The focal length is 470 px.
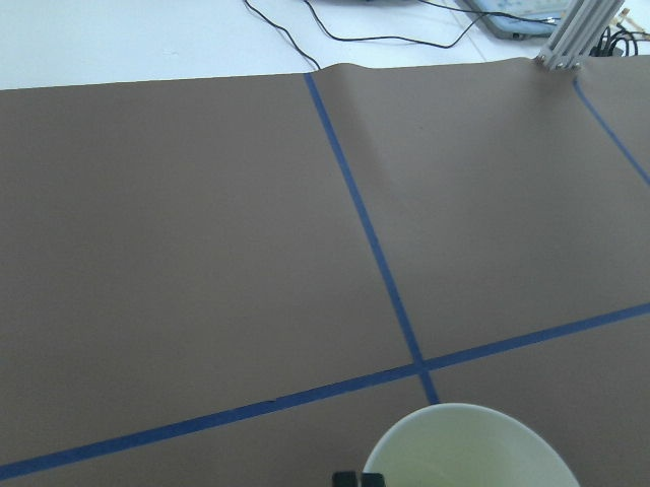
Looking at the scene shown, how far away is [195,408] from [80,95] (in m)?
0.375

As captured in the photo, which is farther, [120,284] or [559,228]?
[559,228]

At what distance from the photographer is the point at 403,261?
1.563 feet

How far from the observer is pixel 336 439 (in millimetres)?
372

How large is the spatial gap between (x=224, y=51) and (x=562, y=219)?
571 mm

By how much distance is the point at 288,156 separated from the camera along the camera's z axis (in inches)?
20.74

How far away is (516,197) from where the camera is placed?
0.553 m

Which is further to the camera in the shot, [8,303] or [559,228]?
[559,228]

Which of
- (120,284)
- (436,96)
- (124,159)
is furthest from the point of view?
(436,96)

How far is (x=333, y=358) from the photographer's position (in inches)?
16.06

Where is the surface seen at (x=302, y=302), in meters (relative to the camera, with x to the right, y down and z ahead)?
(-0.021, 0.052, 0.432)

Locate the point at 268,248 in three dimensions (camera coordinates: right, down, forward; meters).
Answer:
(-0.055, 0.002, 0.458)

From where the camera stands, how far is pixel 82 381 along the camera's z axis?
1.192 feet

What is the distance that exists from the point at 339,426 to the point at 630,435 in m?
0.262

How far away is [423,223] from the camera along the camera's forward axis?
50.7cm

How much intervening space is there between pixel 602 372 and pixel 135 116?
545mm

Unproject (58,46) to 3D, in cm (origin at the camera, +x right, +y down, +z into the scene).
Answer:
(-40.4, -30.4, 71.2)

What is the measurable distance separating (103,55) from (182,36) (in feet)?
0.427

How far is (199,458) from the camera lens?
349 mm

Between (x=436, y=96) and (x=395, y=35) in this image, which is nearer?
(x=436, y=96)

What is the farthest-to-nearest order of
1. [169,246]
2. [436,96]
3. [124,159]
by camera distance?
[436,96] > [124,159] > [169,246]

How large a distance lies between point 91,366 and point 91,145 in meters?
0.239

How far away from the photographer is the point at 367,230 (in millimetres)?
489
